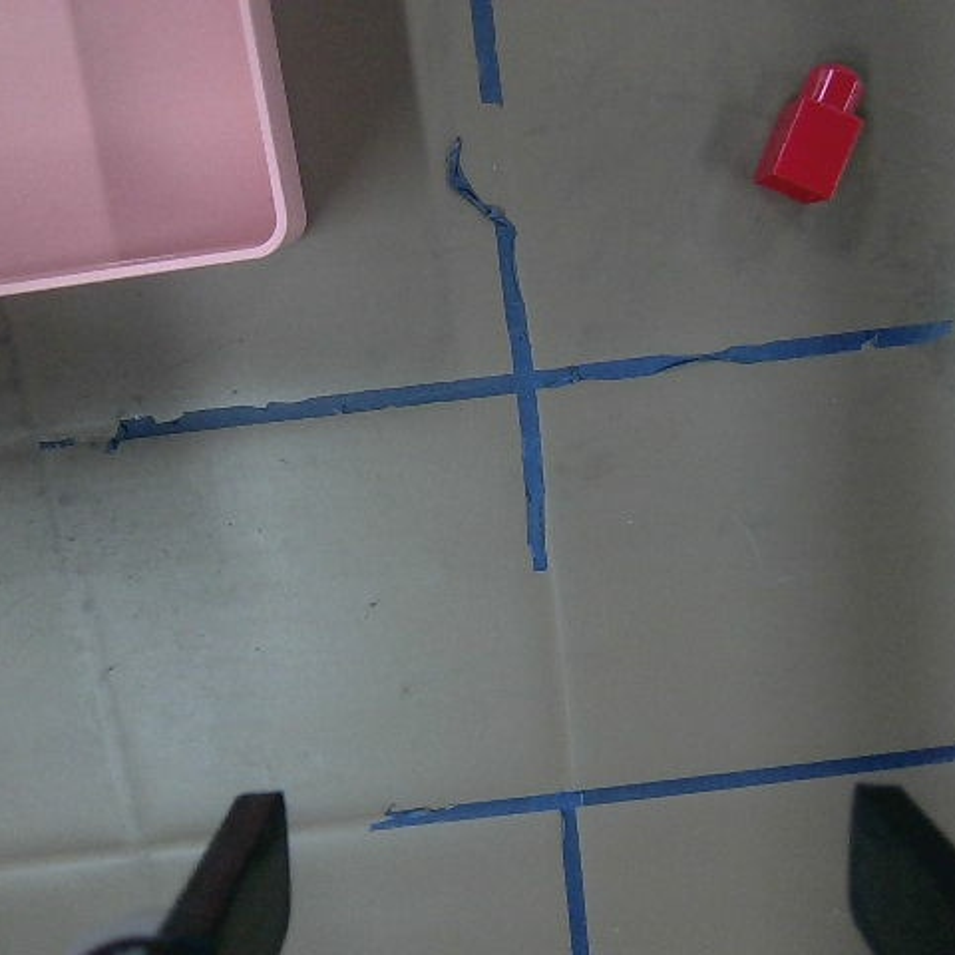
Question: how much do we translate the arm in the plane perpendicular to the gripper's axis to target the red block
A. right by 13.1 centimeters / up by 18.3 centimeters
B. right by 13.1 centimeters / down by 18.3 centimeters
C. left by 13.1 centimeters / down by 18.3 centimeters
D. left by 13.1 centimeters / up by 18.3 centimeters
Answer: A

